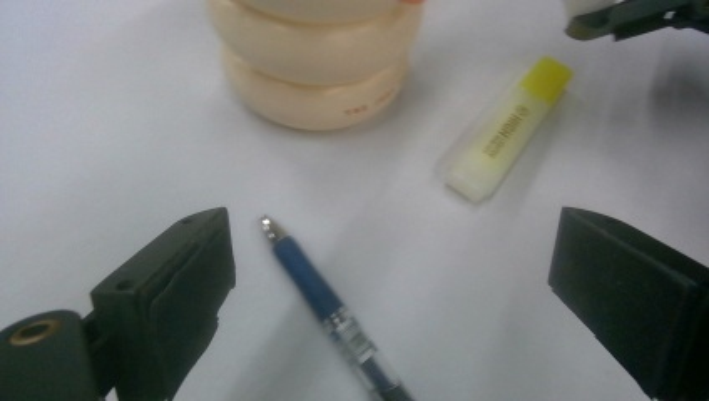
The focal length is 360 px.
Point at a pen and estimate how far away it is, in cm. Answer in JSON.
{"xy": [358, 348], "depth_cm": 13.9}
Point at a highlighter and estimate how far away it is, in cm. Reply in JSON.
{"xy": [484, 162], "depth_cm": 18.3}
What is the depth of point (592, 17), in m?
0.164
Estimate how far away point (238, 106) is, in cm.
20.1
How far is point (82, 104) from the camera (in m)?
0.191
